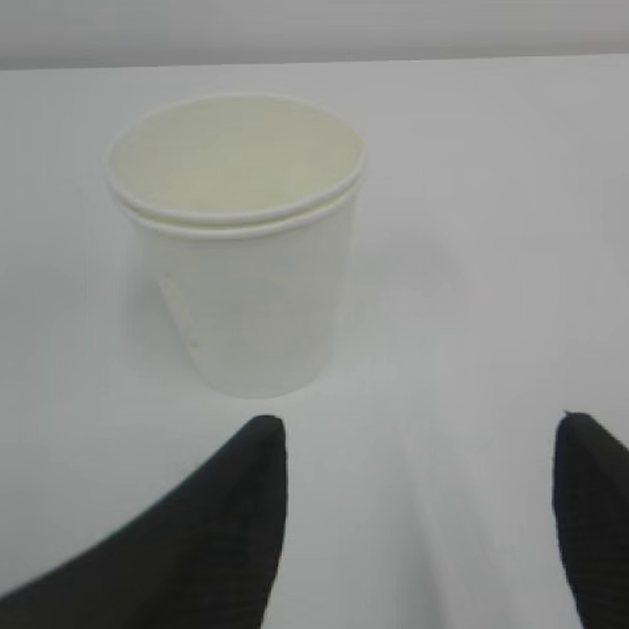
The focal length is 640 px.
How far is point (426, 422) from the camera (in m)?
0.22
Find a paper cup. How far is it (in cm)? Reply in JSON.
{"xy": [240, 300], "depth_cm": 19.3}
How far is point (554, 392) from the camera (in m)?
0.23
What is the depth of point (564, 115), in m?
0.40
